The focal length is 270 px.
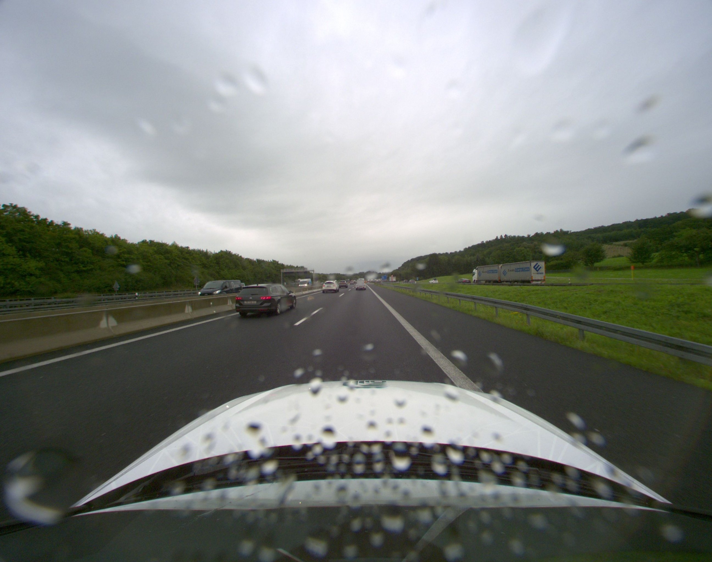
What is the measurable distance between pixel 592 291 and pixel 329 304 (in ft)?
45.7

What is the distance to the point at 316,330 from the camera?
8.28 meters

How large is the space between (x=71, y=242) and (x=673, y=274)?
98.3 m

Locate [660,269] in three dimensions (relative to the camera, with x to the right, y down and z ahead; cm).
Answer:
(5861, -200, 5211)

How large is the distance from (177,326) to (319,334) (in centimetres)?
566

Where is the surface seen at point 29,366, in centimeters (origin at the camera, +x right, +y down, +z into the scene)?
(-634, 164, 510)

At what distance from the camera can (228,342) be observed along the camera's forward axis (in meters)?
6.70

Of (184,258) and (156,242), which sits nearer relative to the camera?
(156,242)

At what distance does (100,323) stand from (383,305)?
40.6 ft

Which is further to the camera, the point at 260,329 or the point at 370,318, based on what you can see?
the point at 370,318

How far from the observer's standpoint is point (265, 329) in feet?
27.9

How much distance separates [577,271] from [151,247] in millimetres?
103129

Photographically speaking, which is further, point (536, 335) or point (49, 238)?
point (49, 238)

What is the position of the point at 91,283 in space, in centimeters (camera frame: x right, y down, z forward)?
(-4339, 59, 4294)

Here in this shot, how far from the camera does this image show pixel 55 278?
38.8m

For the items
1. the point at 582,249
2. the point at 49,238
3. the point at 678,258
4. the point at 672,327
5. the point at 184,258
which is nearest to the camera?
the point at 672,327

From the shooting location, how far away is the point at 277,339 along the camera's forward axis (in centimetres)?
706

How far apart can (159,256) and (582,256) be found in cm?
10130

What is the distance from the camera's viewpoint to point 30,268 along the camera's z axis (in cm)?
3629

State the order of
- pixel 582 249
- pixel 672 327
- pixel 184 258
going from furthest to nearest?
pixel 184 258 > pixel 582 249 > pixel 672 327

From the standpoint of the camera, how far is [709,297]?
8198mm

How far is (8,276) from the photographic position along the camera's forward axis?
33367 mm

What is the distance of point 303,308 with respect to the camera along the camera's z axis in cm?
1534
